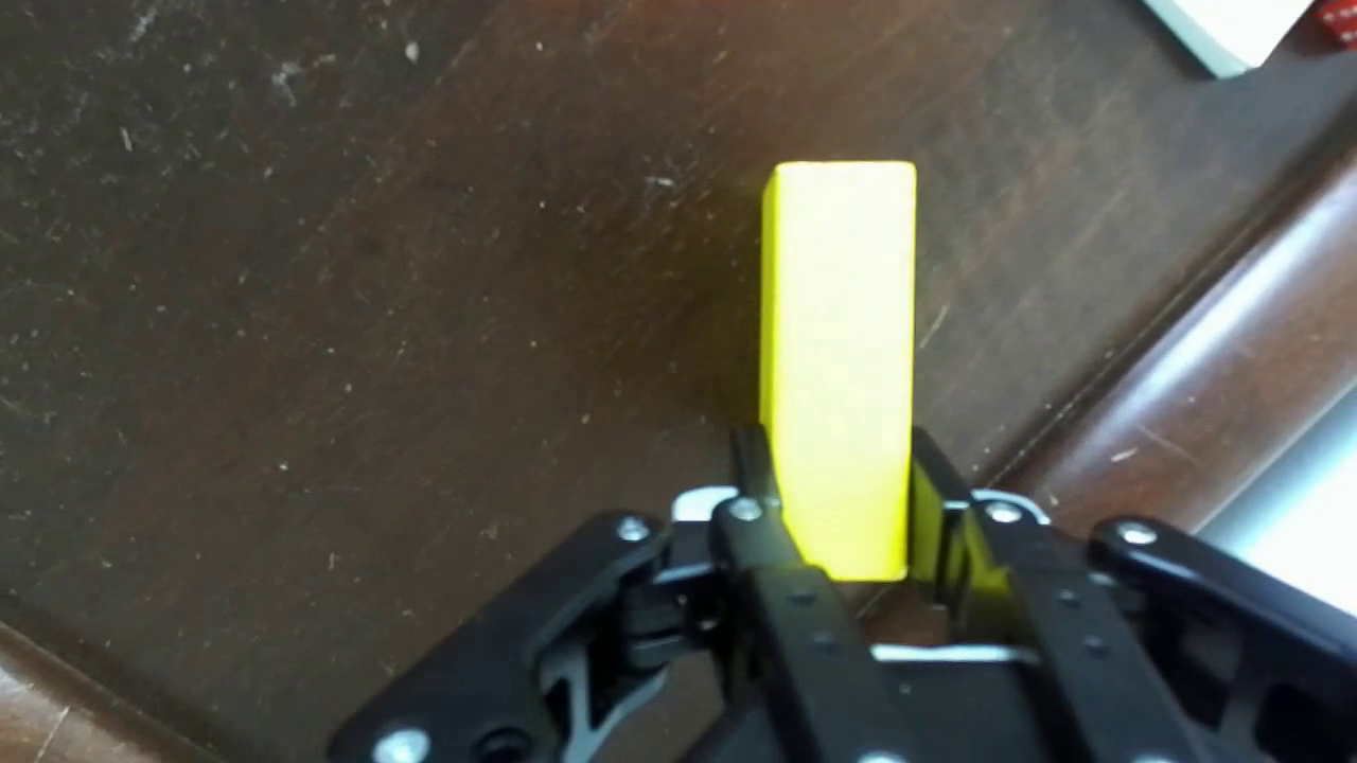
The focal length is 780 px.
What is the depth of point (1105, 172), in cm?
19.8
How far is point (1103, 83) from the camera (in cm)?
19.3
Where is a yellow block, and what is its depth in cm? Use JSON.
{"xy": [835, 374], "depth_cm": 14.9}
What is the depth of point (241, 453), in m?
0.202
